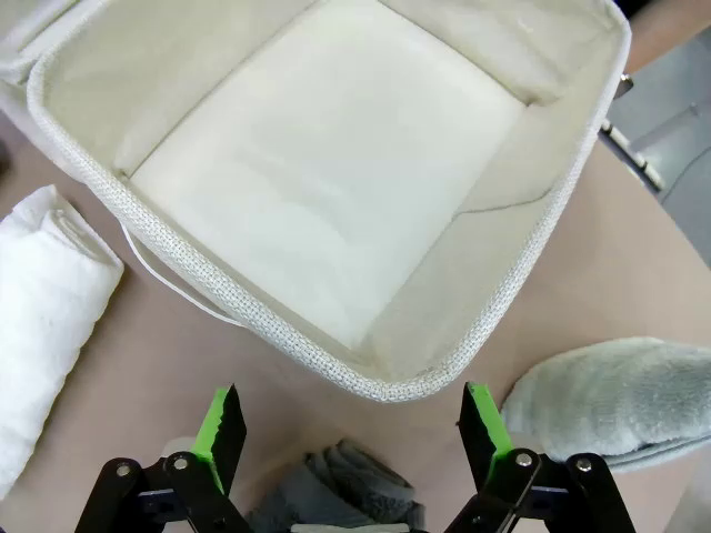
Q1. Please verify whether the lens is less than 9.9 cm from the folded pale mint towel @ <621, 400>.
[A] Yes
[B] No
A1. [B] No

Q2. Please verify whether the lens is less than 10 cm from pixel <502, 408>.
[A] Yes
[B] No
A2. [B] No

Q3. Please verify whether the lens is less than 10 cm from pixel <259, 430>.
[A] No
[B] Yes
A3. [A] No

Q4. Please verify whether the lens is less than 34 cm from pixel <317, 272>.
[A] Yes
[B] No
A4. [A] Yes

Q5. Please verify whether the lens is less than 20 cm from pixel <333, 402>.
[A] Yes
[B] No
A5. [B] No

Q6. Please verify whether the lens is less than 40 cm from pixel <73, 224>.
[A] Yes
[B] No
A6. [A] Yes

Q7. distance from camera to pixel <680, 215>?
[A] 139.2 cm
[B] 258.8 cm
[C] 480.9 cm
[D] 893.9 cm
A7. [A] 139.2 cm

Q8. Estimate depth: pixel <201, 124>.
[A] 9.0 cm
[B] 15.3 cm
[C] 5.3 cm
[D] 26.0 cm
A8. [D] 26.0 cm

